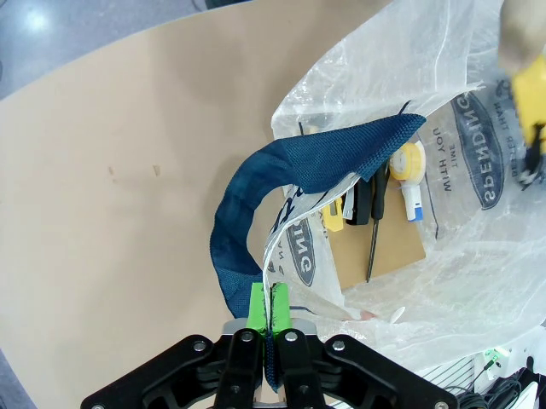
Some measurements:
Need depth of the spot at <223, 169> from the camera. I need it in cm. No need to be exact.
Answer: Roughly 36 centimeters from the viewpoint.
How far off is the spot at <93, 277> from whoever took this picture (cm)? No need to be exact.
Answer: Its depth is about 34 centimeters.
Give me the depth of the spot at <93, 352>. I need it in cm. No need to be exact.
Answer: Approximately 34 centimeters.
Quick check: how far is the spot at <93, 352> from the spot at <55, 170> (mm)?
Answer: I'd say 249 millimeters.
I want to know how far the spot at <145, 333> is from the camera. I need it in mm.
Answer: About 356 millimeters.
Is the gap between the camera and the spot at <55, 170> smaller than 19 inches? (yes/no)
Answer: Yes.
